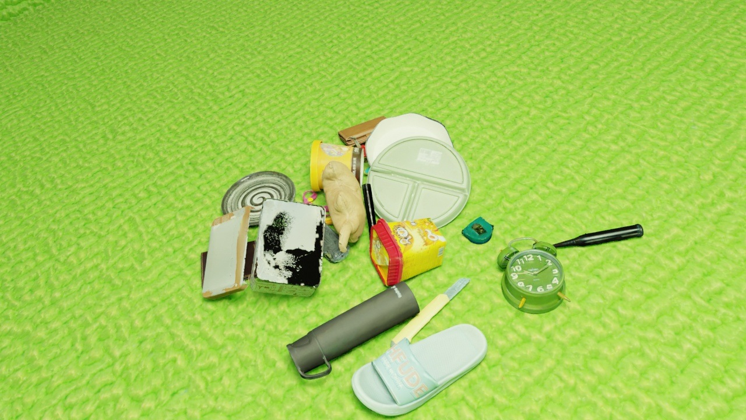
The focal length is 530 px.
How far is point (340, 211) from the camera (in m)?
1.068
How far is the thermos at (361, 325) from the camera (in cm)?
96.3
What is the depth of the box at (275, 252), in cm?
106.6
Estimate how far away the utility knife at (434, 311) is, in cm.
99.6
